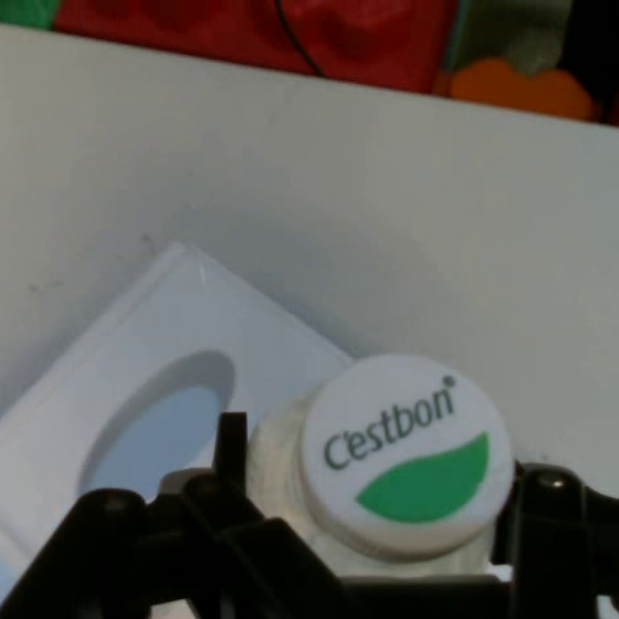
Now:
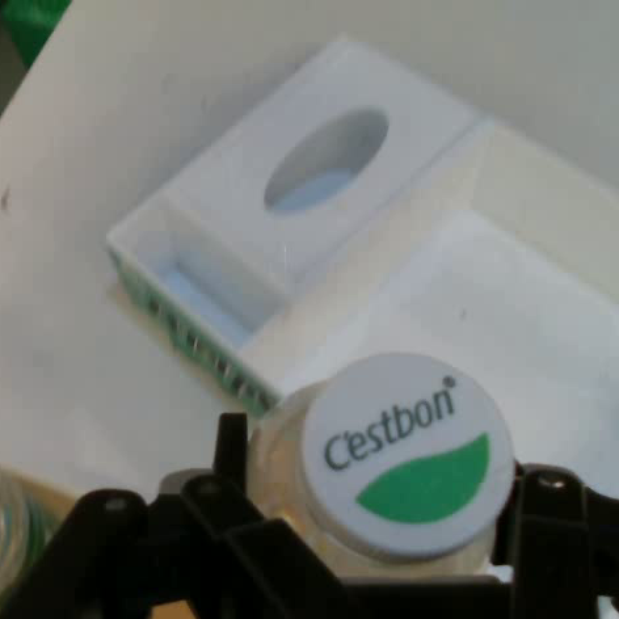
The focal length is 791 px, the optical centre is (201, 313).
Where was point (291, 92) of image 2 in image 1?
[113, 325]
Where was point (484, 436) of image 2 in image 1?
moved
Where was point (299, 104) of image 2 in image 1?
[123, 343]
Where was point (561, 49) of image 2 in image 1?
[464, 210]
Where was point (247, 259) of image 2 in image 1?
hidden
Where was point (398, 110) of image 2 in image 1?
[248, 354]
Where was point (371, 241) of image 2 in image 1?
hidden
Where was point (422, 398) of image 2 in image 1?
moved
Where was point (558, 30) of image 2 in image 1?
[458, 185]
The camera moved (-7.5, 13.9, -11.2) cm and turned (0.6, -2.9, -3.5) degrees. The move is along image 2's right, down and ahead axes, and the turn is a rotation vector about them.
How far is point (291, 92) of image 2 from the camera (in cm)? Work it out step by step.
Match in image 1: (113, 325)
Lens distortion: small
Corrected for the turn = (113, 325) rotated by (-0.6, 2.9, 3.5) degrees = (152, 329)
Disparity in y = 329 − 92 = 237 px
Pixels from centre = 329 − 313 = 16 px
Depth = (focal length × move down − pixels from centre × move ahead) ÷ disparity = (791 × 13.9 − 16 × (-11.2)) ÷ 237 = (10994.9 − (-179.2)) ÷ 237 = 11174.1 ÷ 237 = 47.1 cm
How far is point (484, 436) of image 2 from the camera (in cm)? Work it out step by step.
Match in image 1: it moved, so can't triangulate
Depth ≈ 13.8 cm
